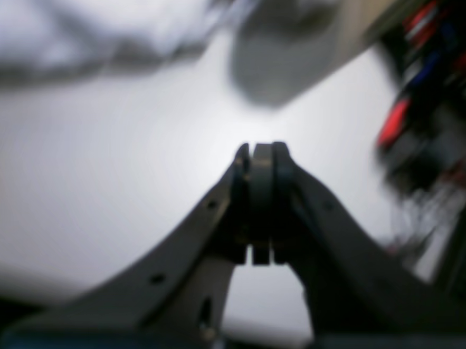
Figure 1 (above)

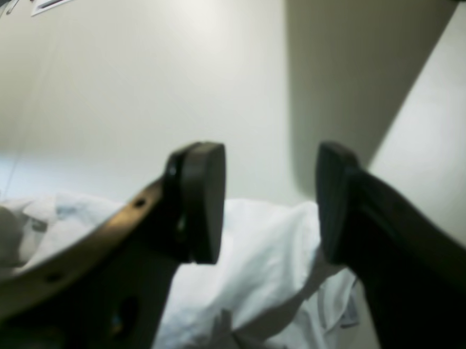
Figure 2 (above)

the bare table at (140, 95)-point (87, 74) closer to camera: The bare table at (140, 95).
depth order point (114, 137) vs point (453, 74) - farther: Point (114, 137).
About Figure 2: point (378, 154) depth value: 27 centimeters.
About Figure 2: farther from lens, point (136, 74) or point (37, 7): Point (37, 7).
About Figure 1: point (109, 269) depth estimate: 17 centimeters.
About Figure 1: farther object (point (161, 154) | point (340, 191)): Point (340, 191).
